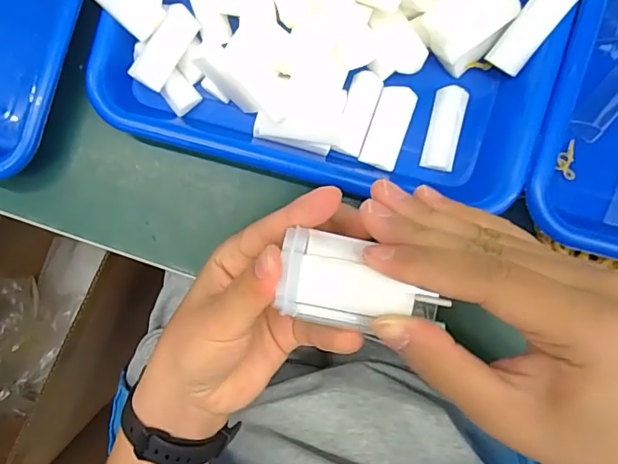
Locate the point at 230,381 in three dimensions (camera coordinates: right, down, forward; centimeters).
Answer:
(-4.2, 7.8, 24.8)

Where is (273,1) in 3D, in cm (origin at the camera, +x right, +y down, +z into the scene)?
(-2.0, -12.3, 25.5)

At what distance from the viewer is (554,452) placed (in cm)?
19.3

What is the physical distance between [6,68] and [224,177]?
0.152m

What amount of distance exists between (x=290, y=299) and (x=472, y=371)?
7.2cm

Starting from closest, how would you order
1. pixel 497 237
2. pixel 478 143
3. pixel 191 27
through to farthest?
pixel 497 237
pixel 191 27
pixel 478 143

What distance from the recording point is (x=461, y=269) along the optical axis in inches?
6.93

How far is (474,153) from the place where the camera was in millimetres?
300

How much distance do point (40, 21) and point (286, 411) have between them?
32.9 centimetres

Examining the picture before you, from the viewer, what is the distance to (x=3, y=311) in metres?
0.668

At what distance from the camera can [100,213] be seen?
293mm

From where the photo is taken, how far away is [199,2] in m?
0.263

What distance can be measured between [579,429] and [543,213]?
0.420ft

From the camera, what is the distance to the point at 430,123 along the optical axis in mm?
294

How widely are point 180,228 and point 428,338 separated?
0.563 ft

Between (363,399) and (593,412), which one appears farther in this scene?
(363,399)

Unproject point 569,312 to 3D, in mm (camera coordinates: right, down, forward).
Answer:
(83, 26, 171)

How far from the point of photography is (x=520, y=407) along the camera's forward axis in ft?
0.620

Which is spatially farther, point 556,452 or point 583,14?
point 583,14

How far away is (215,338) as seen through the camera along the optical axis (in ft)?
0.721

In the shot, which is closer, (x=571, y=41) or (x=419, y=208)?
(x=419, y=208)

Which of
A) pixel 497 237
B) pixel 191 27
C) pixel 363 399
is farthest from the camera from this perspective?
pixel 363 399

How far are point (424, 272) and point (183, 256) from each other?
16.6 centimetres
